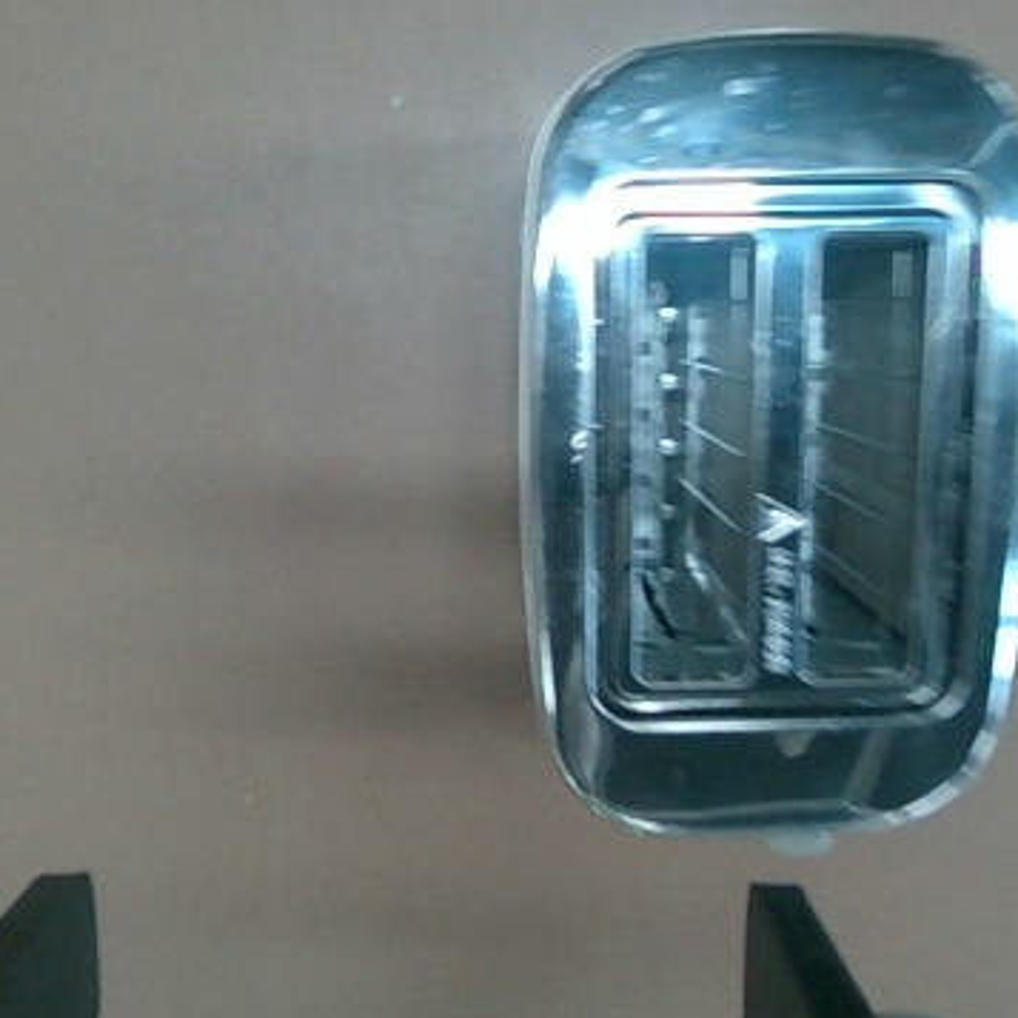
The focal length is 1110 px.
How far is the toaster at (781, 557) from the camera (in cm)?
34.7
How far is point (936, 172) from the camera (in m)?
0.322
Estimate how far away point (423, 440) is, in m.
0.524
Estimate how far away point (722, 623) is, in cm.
37.5
